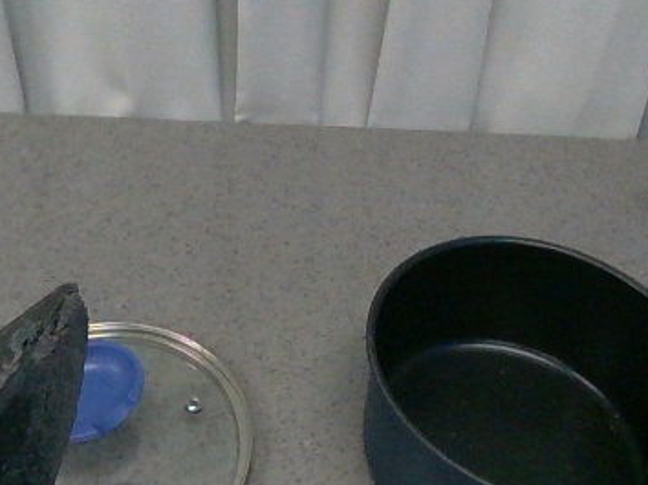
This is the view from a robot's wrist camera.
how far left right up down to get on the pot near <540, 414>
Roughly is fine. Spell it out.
twelve centimetres to the right, then twenty-six centimetres down
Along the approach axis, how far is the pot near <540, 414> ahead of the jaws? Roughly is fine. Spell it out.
twenty-two centimetres
